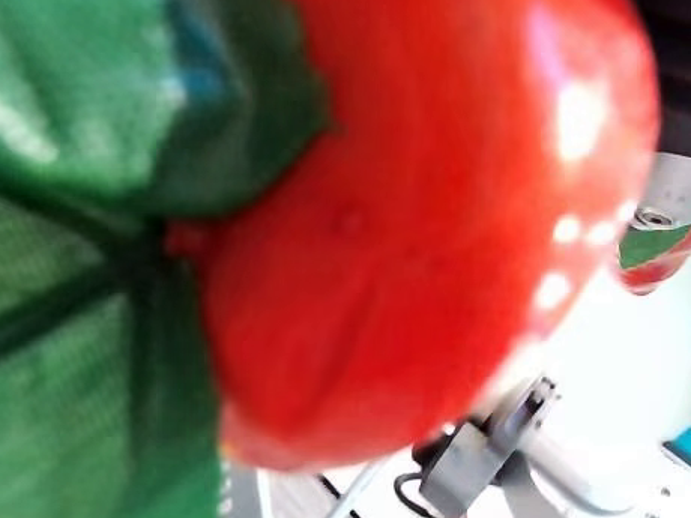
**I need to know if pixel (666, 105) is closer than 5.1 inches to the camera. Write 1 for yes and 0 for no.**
1

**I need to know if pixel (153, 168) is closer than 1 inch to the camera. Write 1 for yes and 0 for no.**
0

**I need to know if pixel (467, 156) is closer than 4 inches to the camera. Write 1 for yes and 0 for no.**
1

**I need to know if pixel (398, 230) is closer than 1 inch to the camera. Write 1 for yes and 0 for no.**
0

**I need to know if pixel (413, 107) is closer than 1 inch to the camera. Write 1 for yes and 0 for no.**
0

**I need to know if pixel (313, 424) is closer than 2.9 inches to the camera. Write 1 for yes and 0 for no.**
1

